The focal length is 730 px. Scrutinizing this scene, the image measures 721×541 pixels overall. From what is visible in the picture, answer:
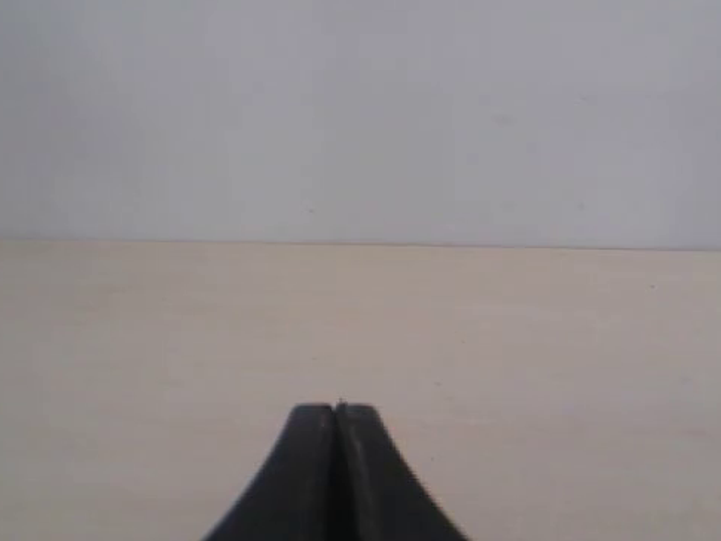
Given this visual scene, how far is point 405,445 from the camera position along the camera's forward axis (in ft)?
1.464

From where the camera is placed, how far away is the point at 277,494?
0.087m

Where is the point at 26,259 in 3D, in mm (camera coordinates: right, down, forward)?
(-305, -10, 661)

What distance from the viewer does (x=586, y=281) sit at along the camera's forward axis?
0.651 m

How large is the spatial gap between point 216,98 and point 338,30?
4.74 inches

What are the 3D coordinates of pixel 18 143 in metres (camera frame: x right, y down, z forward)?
(-0.306, -0.114, 0.647)

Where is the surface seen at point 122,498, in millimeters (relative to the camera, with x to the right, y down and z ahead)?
(-130, 125, 399)

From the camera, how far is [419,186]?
676 millimetres

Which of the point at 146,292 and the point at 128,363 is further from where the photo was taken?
the point at 146,292

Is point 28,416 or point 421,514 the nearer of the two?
point 421,514

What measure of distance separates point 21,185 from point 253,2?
0.912 ft

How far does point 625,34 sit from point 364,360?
0.342 meters

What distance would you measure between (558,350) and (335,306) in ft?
0.577

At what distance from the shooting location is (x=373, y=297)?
61.2cm

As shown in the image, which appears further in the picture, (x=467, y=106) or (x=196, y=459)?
(x=467, y=106)

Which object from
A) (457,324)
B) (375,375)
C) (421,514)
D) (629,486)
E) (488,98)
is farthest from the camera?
(488,98)

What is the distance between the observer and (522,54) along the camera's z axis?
613 millimetres

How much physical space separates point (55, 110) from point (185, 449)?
0.353m

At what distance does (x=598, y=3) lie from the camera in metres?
0.592

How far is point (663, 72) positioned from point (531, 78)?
4.28 inches

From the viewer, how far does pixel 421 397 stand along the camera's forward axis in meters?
0.490

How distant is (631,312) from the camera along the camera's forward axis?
0.603 meters

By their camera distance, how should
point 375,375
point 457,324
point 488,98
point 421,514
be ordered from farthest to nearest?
point 488,98
point 457,324
point 375,375
point 421,514
